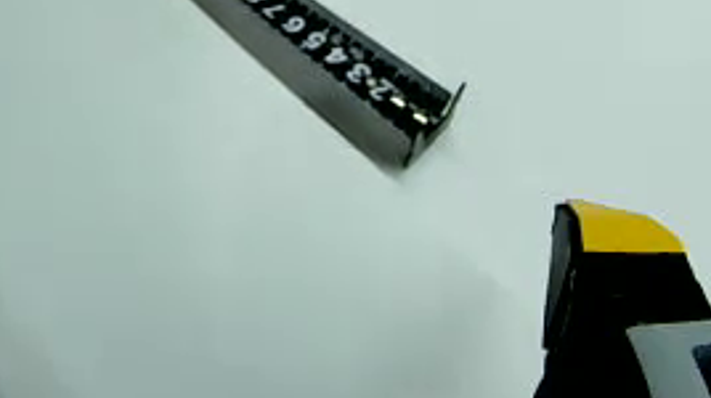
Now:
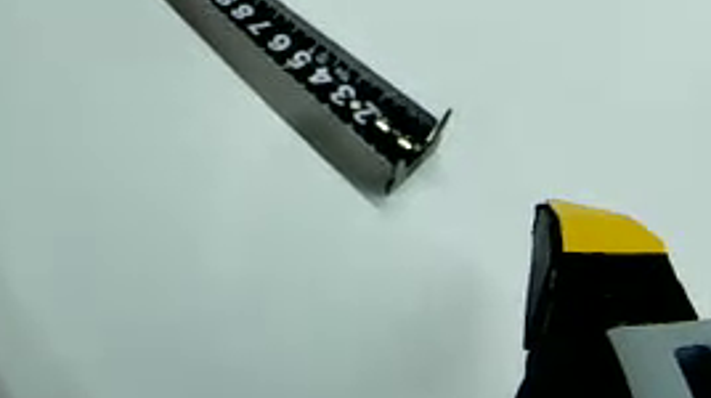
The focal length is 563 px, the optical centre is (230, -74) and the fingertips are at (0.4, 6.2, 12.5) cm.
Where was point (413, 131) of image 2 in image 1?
[428, 105]
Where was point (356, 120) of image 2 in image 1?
[373, 97]
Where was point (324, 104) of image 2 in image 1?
[341, 82]
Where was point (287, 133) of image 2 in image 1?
[302, 112]
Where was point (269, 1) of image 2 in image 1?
out of view
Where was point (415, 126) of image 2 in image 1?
[429, 100]
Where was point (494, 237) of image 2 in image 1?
[507, 210]
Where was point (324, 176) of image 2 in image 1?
[340, 152]
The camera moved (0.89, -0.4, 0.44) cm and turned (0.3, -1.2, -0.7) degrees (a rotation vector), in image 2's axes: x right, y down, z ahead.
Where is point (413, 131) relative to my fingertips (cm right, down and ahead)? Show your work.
In image 1: (428, 105)
Lens distortion: large, but it mostly cancels out here
Without the rotation = (428, 105) rotated by (-0.3, 1.2, 0.7) degrees = (439, 112)
Parallax in x = 439 - 413 = 26 px
Pixels from centre = 439 - 230 = 209 px
Depth = (focal length * move right - pixels from centre * move ahead) / parallax = (563 * 0.89 - 209 * 0.44) / 26 = (501.07 - 91.96) / 26 = 409.11 / 26 = 15.7 cm
Right of the camera: about 5.6 cm
Down from the camera: about 6.2 cm
From the fingertips = (right, down, depth) - fingertips = (5.6, 6.2, 15.7) - (0.4, 6.2, 12.5) = (5.2, 0.0, 3.2) cm
Between the fingers? no
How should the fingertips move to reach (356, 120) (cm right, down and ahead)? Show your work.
In image 1: (373, 97)
Lens distortion: small
Without the rotation = (373, 97) rotated by (-0.3, 1.2, 0.7) degrees = (384, 103)
Parallax in x = 384 - 356 = 28 px
Pixels from centre = 384 - 230 = 154 px
Depth = (focal length * move right - pixels from centre * move ahead) / parallax = (563 * 0.89 - 154 * 0.44) / 28 = (501.07 - 67.76) / 28 = 433.31 / 28 = 15.5 cm
Right of the camera: about 3.7 cm
Down from the camera: about 5.7 cm
From the fingertips = (right, down, depth) - fingertips = (3.7, 5.7, 15.5) - (0.4, 6.2, 12.5) = (3.3, -0.5, 3.0) cm
Between the fingers? no
